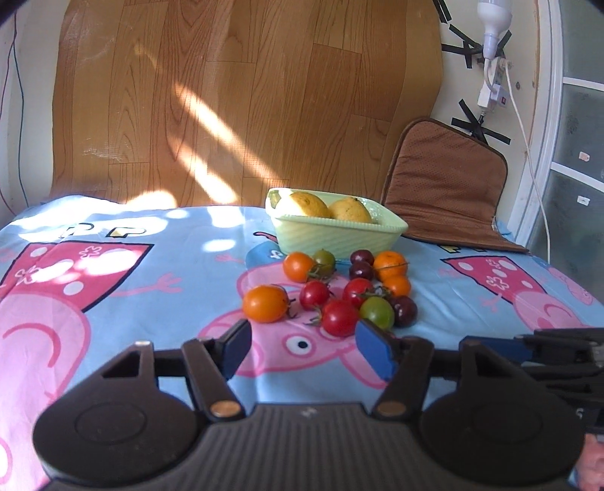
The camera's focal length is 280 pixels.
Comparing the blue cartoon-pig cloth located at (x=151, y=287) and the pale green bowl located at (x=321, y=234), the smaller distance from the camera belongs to the blue cartoon-pig cloth.
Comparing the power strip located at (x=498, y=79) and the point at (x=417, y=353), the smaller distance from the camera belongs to the point at (x=417, y=353).
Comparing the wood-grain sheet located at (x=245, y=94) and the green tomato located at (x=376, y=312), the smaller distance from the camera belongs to the green tomato.
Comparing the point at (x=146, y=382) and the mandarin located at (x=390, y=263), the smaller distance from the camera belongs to the point at (x=146, y=382).
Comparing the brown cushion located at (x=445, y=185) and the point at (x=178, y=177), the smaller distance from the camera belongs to the point at (x=178, y=177).
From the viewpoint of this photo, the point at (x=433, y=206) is 59.1 cm away.
